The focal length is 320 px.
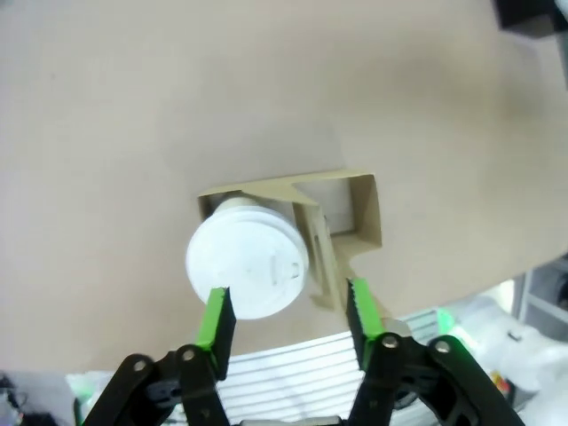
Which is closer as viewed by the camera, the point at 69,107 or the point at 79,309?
the point at 69,107

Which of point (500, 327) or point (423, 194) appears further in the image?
point (500, 327)

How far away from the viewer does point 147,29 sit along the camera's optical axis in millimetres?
339

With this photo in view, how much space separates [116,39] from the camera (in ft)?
1.094

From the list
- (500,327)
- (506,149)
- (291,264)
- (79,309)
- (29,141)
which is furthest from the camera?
(500,327)

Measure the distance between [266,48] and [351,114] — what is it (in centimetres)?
13.8

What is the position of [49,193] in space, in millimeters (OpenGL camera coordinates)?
(-317, 32, -353)

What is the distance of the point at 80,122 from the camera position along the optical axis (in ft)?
1.134

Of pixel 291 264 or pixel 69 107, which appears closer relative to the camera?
pixel 291 264

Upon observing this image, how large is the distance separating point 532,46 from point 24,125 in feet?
2.880

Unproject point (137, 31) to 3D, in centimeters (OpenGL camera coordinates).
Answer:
(-18.9, 24.0, -33.7)

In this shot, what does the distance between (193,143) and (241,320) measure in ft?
0.801

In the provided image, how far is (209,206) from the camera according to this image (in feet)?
1.253

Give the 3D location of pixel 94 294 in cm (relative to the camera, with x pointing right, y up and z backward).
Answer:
(-26.3, -10.6, -38.6)

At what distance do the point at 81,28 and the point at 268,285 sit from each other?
41.5 cm

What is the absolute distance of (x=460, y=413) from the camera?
0.251 feet

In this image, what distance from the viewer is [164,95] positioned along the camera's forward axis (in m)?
0.359

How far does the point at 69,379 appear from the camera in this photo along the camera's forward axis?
1.706ft

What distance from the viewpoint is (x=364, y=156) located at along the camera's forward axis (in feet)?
1.350

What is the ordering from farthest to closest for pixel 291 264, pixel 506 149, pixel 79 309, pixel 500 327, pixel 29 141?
pixel 500 327 → pixel 506 149 → pixel 79 309 → pixel 29 141 → pixel 291 264

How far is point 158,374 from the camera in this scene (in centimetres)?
9.4

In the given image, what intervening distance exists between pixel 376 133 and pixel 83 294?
0.462m

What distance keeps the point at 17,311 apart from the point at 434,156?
686 mm
